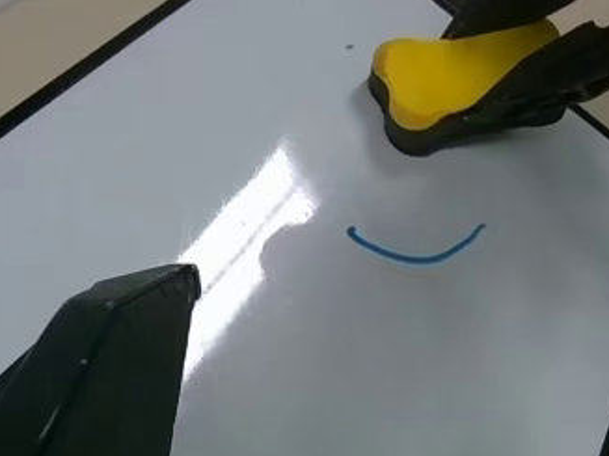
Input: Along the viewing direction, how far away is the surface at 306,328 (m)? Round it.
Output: about 0.21 m
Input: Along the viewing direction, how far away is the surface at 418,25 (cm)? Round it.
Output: about 28 cm
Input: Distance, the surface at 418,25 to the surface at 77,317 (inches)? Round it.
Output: about 9 in
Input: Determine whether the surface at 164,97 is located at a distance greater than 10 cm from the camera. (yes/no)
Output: yes
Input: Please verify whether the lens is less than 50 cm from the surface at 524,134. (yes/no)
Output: yes
